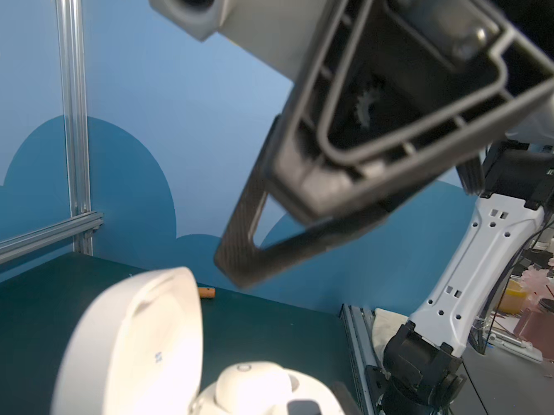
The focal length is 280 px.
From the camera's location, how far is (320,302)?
71.5cm

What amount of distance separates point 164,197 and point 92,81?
0.928 ft

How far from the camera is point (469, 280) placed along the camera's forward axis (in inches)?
13.96

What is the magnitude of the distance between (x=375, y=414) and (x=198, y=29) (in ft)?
1.630

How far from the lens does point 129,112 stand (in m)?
0.654

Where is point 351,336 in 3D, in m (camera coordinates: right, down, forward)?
(0.161, 0.264, 0.591)

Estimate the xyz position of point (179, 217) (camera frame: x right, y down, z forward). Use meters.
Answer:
(-0.251, 0.029, 0.699)

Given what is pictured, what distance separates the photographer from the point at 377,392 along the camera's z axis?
44.5 cm

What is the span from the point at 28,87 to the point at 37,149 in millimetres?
110

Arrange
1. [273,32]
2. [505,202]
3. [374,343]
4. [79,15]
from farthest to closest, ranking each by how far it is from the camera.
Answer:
[79,15] → [374,343] → [505,202] → [273,32]

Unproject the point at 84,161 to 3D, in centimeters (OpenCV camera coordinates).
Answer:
(-47.4, -10.3, 67.0)

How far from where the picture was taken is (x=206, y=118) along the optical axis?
64.5 centimetres

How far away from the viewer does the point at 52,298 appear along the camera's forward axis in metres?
0.503

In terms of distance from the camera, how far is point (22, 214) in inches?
21.89

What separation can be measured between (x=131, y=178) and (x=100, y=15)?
31.7 cm

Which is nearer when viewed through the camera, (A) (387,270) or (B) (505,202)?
(B) (505,202)

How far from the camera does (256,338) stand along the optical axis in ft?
1.715

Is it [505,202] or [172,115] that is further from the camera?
[172,115]

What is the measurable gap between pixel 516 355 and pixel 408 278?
285 mm

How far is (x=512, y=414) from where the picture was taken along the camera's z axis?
18.80 inches

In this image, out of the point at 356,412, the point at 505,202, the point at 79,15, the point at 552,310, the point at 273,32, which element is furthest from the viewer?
the point at 552,310

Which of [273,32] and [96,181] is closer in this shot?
[273,32]

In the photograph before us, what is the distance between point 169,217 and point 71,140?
27.6cm
